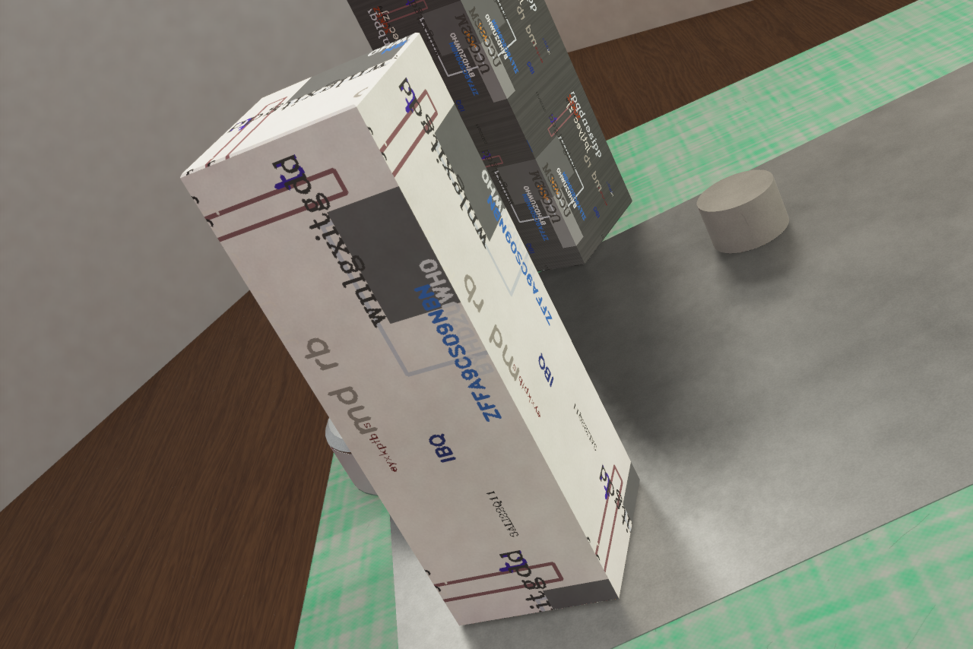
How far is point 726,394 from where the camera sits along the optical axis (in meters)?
0.481

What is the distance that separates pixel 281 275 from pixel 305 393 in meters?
2.299

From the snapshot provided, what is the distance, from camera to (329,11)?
3.804 m

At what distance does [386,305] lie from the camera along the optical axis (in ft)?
1.170

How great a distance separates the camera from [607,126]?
327.3cm

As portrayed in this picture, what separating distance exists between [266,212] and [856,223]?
0.326 metres

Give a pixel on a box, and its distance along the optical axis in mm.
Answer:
(425, 332), 359 mm

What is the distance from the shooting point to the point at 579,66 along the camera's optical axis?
3.955 metres

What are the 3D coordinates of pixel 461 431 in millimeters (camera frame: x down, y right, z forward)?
(36, -9, 377)

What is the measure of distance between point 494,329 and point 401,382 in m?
0.036

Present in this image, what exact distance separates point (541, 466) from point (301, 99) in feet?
0.473

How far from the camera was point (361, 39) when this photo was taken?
3907mm

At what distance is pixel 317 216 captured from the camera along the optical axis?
0.344m

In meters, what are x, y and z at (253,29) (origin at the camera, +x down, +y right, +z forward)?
(-0.931, -0.734, 3.556)

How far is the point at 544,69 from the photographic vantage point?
0.642m

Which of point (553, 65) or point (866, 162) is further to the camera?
point (553, 65)

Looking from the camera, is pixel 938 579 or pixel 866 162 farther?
pixel 866 162

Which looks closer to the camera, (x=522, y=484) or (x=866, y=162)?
(x=522, y=484)
